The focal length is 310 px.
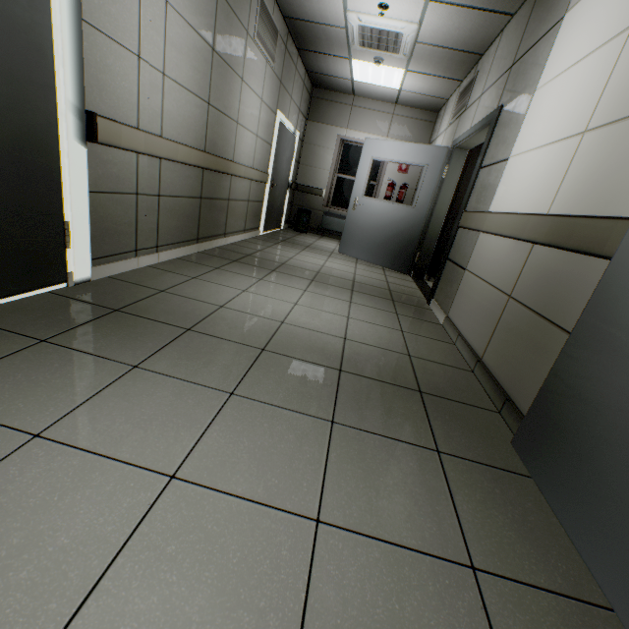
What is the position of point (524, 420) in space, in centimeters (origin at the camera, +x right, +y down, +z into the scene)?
(104, 52, 156)

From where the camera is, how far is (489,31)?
3936 millimetres

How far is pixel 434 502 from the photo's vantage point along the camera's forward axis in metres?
1.18

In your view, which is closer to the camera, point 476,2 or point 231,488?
point 231,488

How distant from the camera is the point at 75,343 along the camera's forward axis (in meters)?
1.62

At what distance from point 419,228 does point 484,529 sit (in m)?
4.79

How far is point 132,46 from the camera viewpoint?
2.26 metres

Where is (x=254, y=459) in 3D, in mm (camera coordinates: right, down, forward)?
(-228, 546, 1186)

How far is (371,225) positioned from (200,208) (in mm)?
3078

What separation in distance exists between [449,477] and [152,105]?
3325mm

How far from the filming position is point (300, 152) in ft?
25.9

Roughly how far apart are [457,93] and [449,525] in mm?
6867

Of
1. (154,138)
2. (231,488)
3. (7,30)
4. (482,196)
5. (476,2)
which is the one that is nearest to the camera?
(231,488)

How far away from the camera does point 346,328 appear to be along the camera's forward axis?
262 centimetres

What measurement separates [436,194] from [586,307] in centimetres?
427

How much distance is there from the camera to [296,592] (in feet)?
2.70

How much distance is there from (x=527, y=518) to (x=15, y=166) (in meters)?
2.95

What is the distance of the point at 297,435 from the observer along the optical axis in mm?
1349

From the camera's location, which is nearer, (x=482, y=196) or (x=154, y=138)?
(x=154, y=138)

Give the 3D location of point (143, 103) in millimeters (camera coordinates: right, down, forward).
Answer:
(-1357, -1677, 2502)

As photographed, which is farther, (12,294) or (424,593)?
(12,294)

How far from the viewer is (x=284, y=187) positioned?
23.6 ft

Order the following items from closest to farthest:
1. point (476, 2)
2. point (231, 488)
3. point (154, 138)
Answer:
point (231, 488)
point (154, 138)
point (476, 2)
